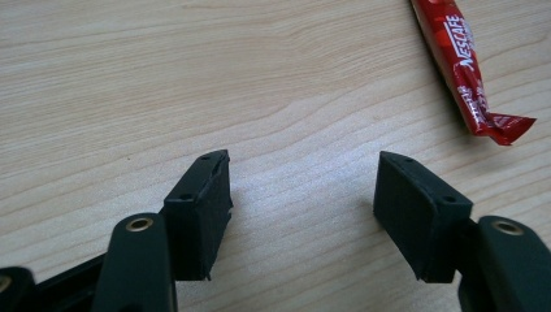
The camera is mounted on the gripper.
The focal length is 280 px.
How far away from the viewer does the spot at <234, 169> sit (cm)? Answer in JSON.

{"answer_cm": 12}

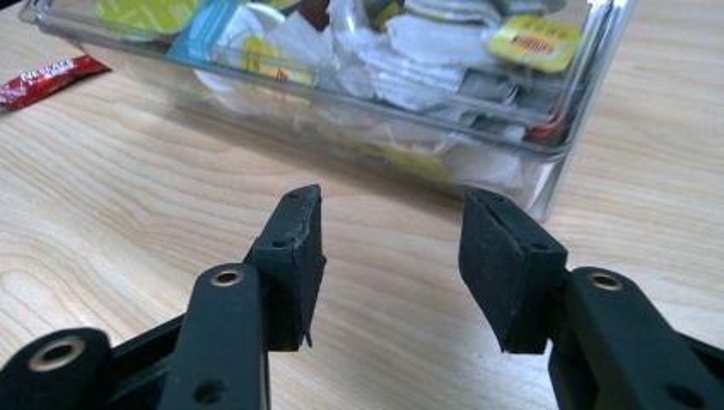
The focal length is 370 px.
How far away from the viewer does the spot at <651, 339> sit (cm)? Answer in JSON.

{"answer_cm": 5}

